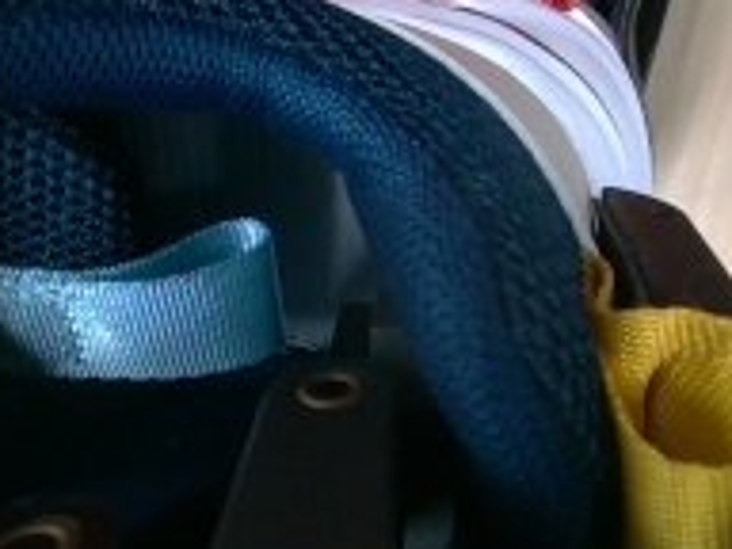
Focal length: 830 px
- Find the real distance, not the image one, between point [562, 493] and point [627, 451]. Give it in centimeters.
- About 0.7 cm apart.
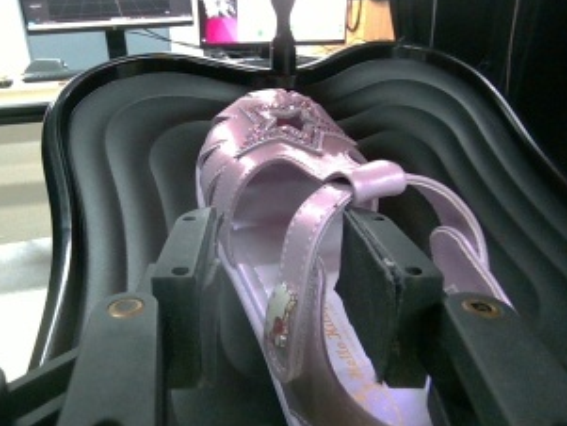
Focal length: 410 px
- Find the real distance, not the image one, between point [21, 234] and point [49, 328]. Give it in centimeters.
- About 140.2 cm apart.
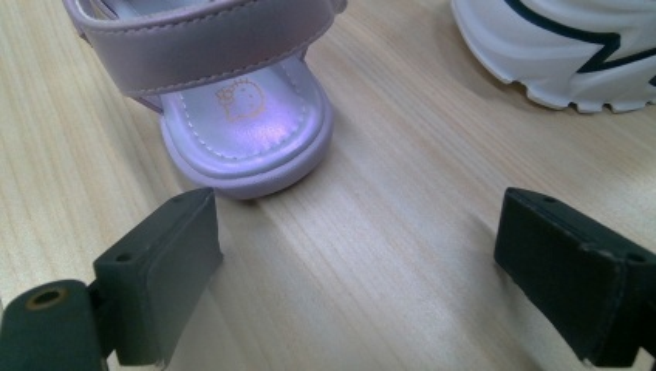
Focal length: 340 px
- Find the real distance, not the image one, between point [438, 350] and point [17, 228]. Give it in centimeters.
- About 13.0 cm apart.
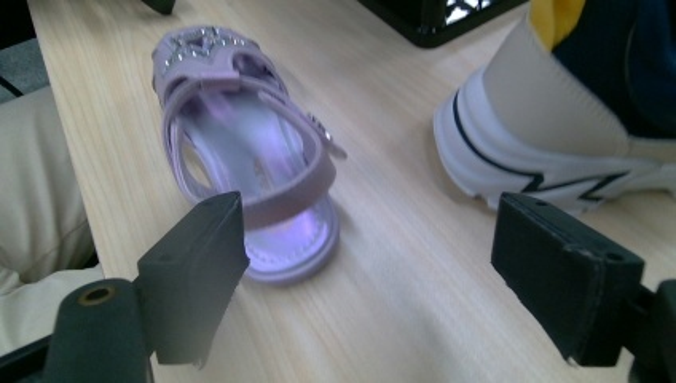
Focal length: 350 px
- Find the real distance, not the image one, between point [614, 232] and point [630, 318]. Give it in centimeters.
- About 12.7 cm apart.
